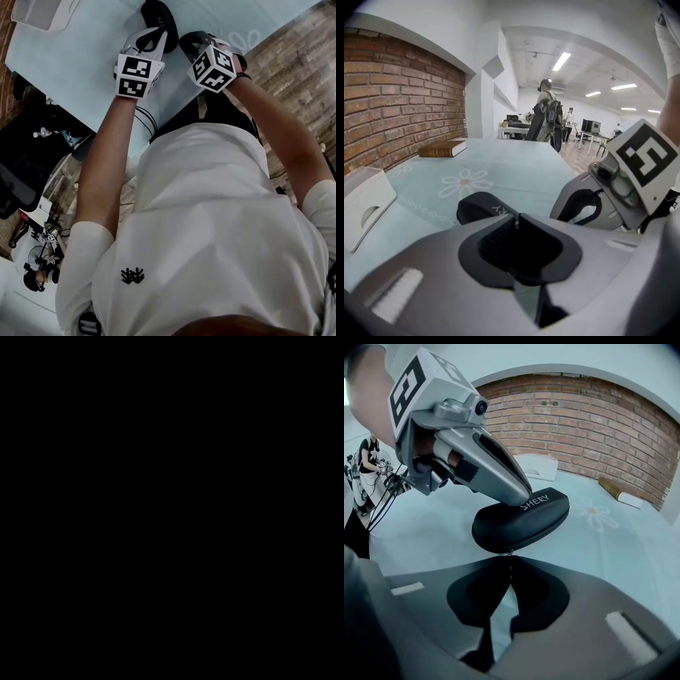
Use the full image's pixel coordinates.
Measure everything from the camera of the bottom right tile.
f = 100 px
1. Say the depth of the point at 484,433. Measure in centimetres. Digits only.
10.8
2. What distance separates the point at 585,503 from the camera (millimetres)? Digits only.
258
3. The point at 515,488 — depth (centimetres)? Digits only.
9.6
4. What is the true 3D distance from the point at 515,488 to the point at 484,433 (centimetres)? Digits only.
9.2
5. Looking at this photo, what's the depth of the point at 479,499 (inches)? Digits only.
10.0
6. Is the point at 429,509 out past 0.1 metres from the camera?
Yep.
